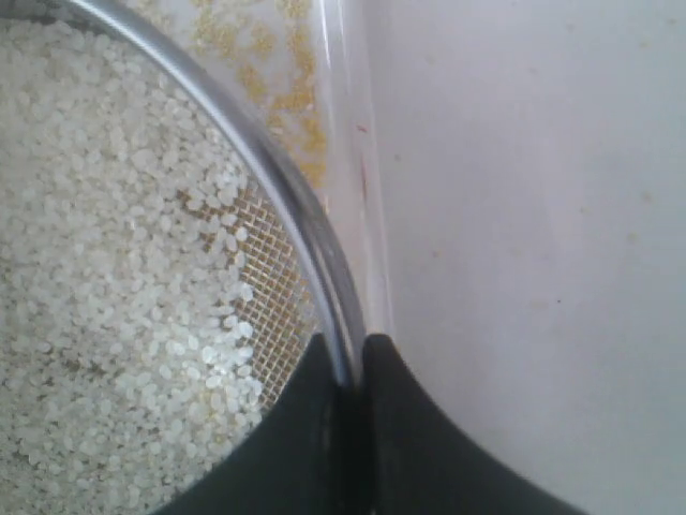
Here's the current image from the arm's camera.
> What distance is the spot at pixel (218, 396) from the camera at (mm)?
147mm
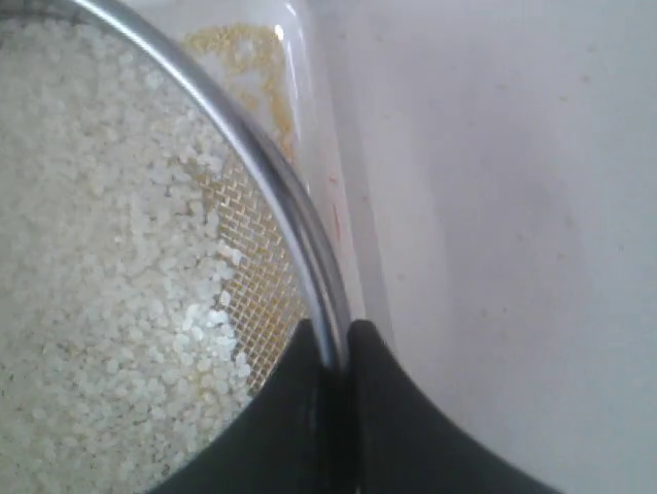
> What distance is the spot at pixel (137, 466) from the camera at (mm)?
147mm
